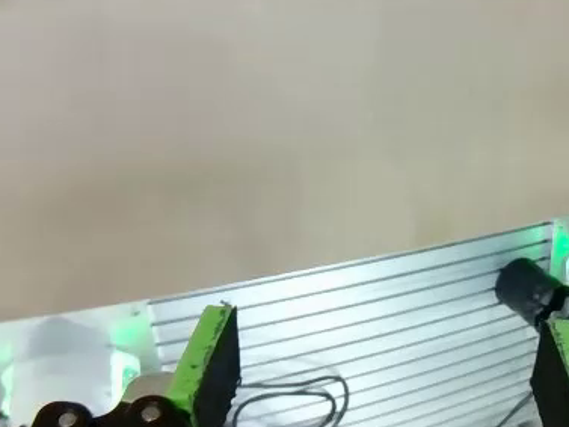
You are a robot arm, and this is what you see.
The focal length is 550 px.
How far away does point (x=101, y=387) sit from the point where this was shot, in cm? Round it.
Approximately 57 centimetres.
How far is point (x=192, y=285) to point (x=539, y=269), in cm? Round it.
51 centimetres or so.
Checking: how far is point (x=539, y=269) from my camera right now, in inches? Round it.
Its depth is about 29 inches.
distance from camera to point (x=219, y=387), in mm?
I'd say 124 millimetres.
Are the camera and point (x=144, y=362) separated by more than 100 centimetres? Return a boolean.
false
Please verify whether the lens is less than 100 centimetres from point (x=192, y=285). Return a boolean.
true
